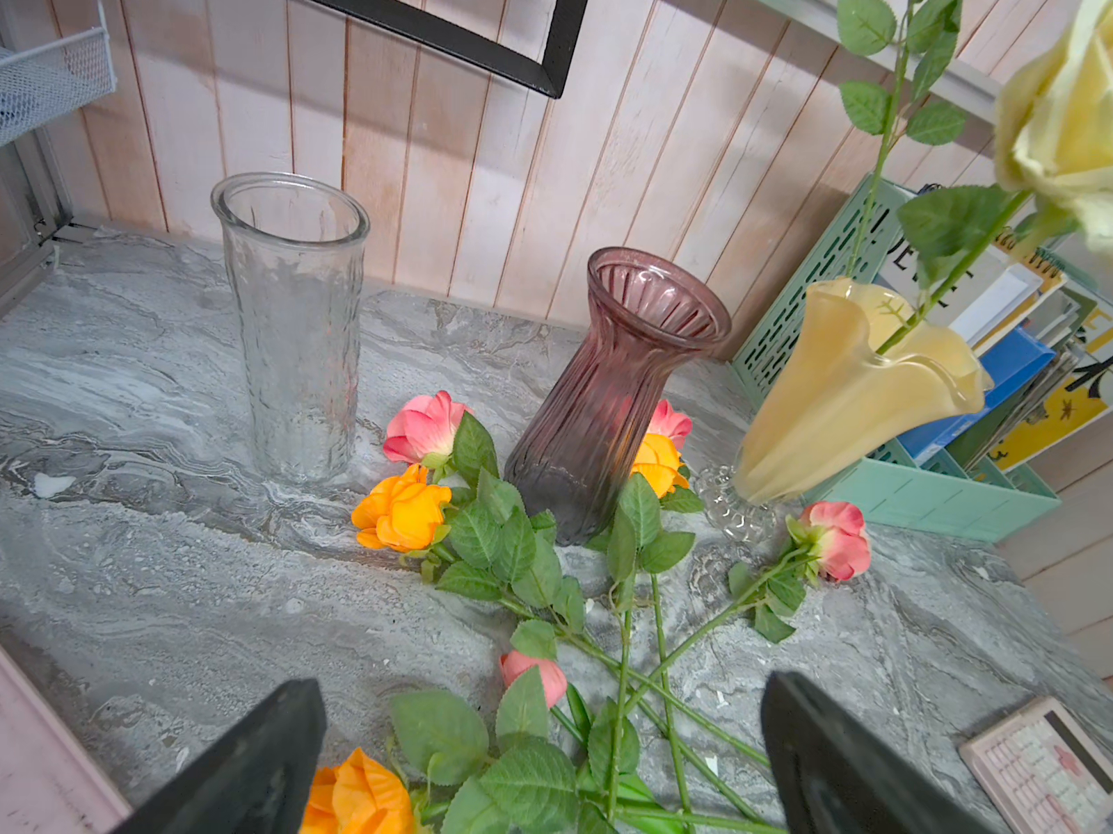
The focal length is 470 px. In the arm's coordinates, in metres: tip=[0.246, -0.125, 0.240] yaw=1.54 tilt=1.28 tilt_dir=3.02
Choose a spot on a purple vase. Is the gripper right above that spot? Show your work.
Purple vase: pixel (593, 459)
Where the gripper would land: below the picture
Error right in the picture: about 0.080 m
Error up in the picture: about 0.195 m
Picture right, in the arm's axes = (cos(yaw), sin(yaw)) = (cos(1.54), sin(1.54)) = (0.031, 1.000)
Picture up, in the arm's axes = (-sin(yaw), cos(yaw)) = (-1.000, 0.031)
Move = error right * picture right + error up * picture up = 0.080 * (0.031, 1.000) + 0.195 * (-1.000, 0.031) = (-0.193, 0.086) m
New position = tip + move = (0.246, -0.125) + (-0.193, 0.086) = (0.053, -0.039) m
Distance to move = sqrt((-0.193)^2 + 0.086^2) = 0.211 m
Lined up (within 0.02 m)? 0.211 >= 0.02, so no
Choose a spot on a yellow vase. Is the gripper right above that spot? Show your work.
Yellow vase: pixel (848, 397)
Where the gripper would land: below the picture
Error right in the picture: about 0.252 m
Error up in the picture: about 0.227 m
Picture right, in the arm's axes = (cos(yaw), sin(yaw)) = (cos(1.54), sin(1.54)) = (0.031, 1.000)
Picture up, in the arm's axes = (-sin(yaw), cos(yaw)) = (-1.000, 0.031)
Move = error right * picture right + error up * picture up = 0.252 * (0.031, 1.000) + 0.227 * (-1.000, 0.031) = (-0.219, 0.259) m
New position = tip + move = (0.246, -0.125) + (-0.219, 0.259) = (0.027, 0.134) m
Distance to move = sqrt((-0.219)^2 + 0.259^2) = 0.339 m
Lined up (within 0.02 m)? 0.339 >= 0.02, so no
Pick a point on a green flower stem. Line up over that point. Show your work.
Green flower stem: pixel (676, 754)
Where the gripper would land: below the picture
Error right in the picture: about 0.166 m
Error up in the picture: about 0.048 m
Picture right, in the arm's axes = (cos(yaw), sin(yaw)) = (cos(1.54), sin(1.54)) = (0.031, 1.000)
Picture up, in the arm's axes = (-sin(yaw), cos(yaw)) = (-1.000, 0.031)
Move = error right * picture right + error up * picture up = 0.166 * (0.031, 1.000) + 0.048 * (-1.000, 0.031) = (-0.043, 0.167) m
New position = tip + move = (0.246, -0.125) + (-0.043, 0.167) = (0.203, 0.042) m
Distance to move = sqrt((-0.043)^2 + 0.167^2) = 0.172 m
Lined up before moving (within 0.02 m)? 0.172 >= 0.02, so no
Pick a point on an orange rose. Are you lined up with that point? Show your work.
Orange rose: pixel (398, 516)
Where the gripper would land: below the picture
Error right in the picture: about -0.045 m
Error up in the picture: about 0.158 m
Picture right, in the arm's axes = (cos(yaw), sin(yaw)) = (cos(1.54), sin(1.54)) = (0.031, 1.000)
Picture up, in the arm's axes = (-sin(yaw), cos(yaw)) = (-1.000, 0.031)
Move = error right * picture right + error up * picture up = -0.045 * (0.031, 1.000) + 0.158 * (-1.000, 0.031) = (-0.159, -0.040) m
New position = tip + move = (0.246, -0.125) + (-0.159, -0.040) = (0.087, -0.165) m
Distance to move = sqrt((-0.159)^2 + (-0.040)^2) = 0.164 m
Lined up (within 0.02 m)? 0.164 >= 0.02, so no
